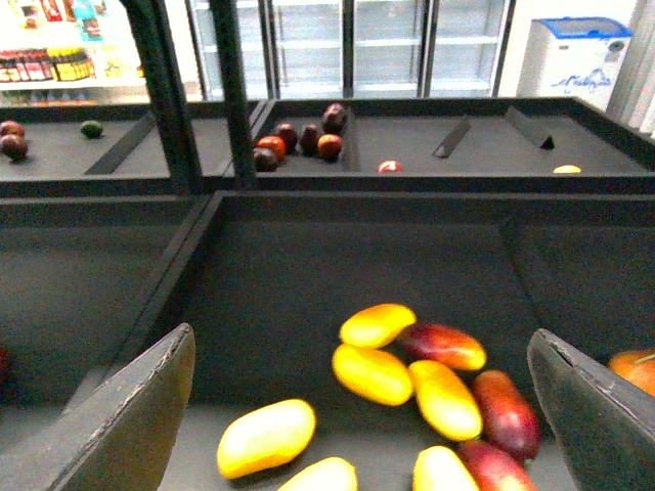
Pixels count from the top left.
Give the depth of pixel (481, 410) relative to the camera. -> 483 mm
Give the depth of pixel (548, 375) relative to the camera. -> 92 mm
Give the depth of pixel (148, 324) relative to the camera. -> 601 mm
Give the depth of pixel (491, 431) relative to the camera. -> 464 mm
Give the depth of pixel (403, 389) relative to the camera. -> 514 mm
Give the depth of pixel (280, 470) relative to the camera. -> 463 mm
